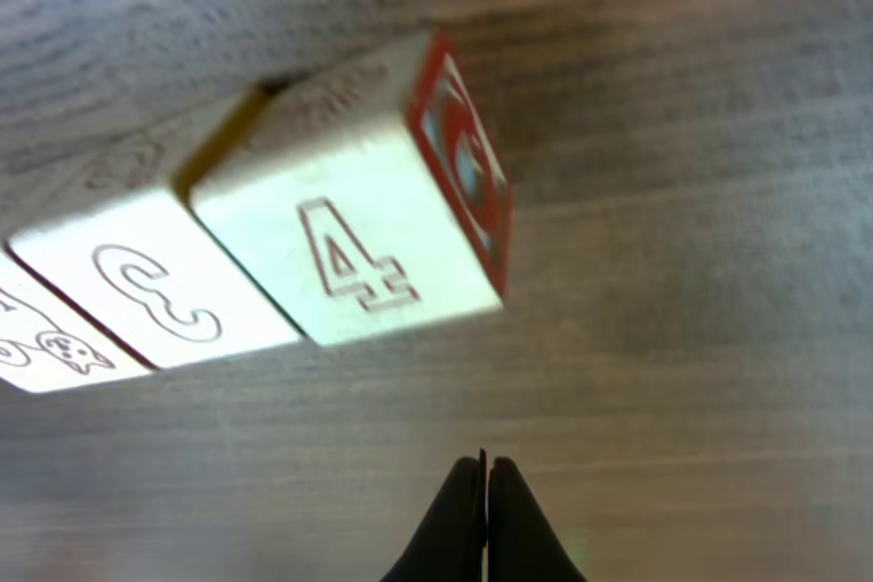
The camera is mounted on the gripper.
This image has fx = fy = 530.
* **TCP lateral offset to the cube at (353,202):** 15 mm left
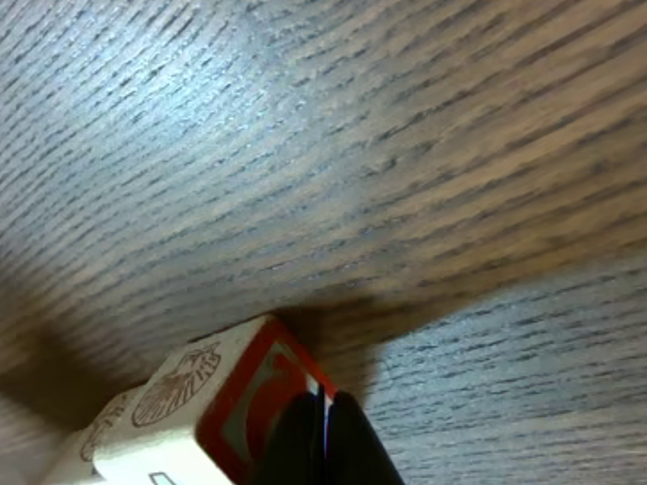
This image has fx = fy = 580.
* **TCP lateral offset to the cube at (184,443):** 21 mm left
